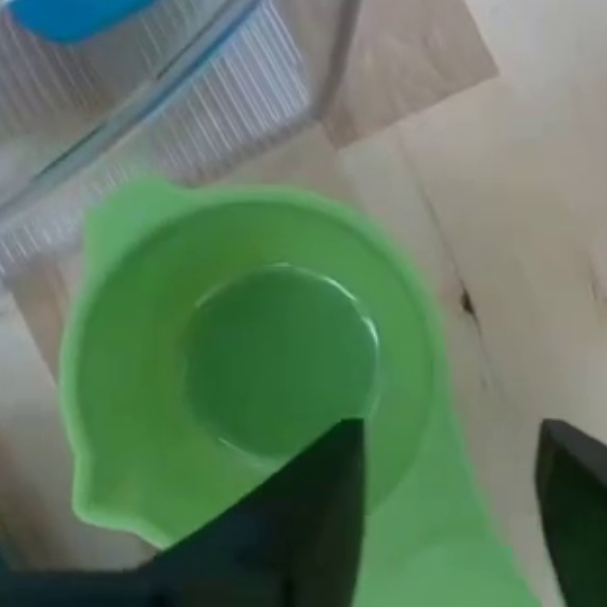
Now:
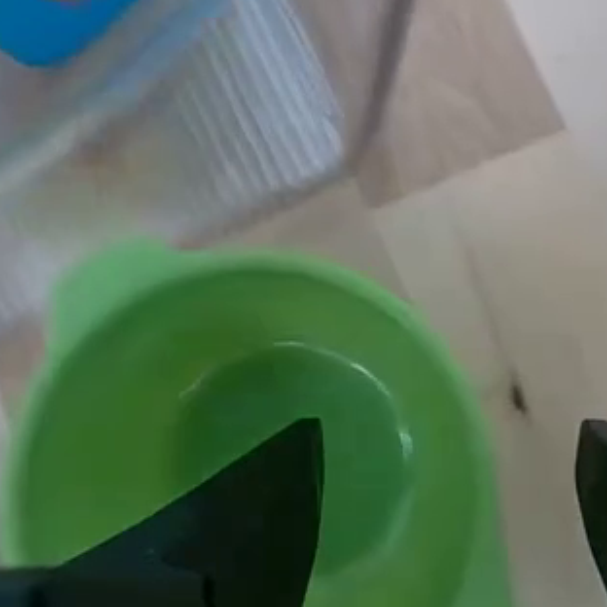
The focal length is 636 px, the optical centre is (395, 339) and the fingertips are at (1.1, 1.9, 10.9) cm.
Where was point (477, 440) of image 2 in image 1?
[436, 343]
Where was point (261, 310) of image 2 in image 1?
[255, 237]
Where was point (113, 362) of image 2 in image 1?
[133, 284]
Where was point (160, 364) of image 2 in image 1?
[170, 287]
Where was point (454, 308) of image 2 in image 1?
[410, 228]
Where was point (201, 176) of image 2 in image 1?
[189, 126]
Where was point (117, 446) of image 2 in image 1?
[139, 356]
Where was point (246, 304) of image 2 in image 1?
[243, 232]
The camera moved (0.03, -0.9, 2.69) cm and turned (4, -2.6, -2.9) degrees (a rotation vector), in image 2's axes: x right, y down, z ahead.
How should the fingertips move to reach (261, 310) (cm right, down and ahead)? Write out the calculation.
Match in image 1: (255, 237)
Lens distortion: small
Without the rotation = (255, 237) rotated by (-4, 2.6, 2.9) degrees = (290, 277)
Parallax in y = 277 - 310 = -33 px
Pixels from centre = 277 - 339 = -62 px
Depth = (focal length * move down - pixels from centre * move ahead) / parallax = (636 * (-0.9) - (-62) * 2.69) / (-33) = (-572.4 - (-166.78)) / (-33) = -405.62 / (-33) = 12.3 cm
Right of the camera = (x - centre x) * depth / focal length = (261 - 395) * 12.3 / 636 = -2.6 cm
Down from the camera = (y - centre y) * depth / focal length = (310 - 339) * 12.3 / 636 = -0.6 cm
From the fingertips = (right, down, depth) - fingertips = (-2.6, -0.6, 12.3) - (1.1, 1.9, 10.9) = (-3.7, -2.5, 1.4) cm
Is that point where the fingertips would close? no
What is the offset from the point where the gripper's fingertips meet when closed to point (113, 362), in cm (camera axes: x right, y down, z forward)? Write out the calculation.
Match in image 1: (133, 284)
Lens distortion: small
Without the rotation = (133, 284) rotated by (-4, 2.6, 2.9) degrees = (169, 317)
Parallax in x = 169 - 113 = 56 px
Pixels from centre = 169 - 395 = -226 px
Depth = (focal length * move right - pixels from centre * move ahead) / parallax = (636 * 0.03 - (-226) * 2.69) / 56 = (19.08 - (-607.94)) / 56 = 627.02 / 56 = 11.2 cm
Right of the camera = (x - centre x) * depth / focal length = (113 - 395) * 11.2 / 636 = -5.0 cm
Down from the camera = (y - centre y) * depth / focal length = (362 - 339) * 11.2 / 636 = 0.4 cm
From the fingertips = (right, down, depth) - fingertips = (-5.0, 0.4, 11.2) - (1.1, 1.9, 10.9) = (-6.1, -1.5, 0.3) cm
Is that point where the fingertips would close? no
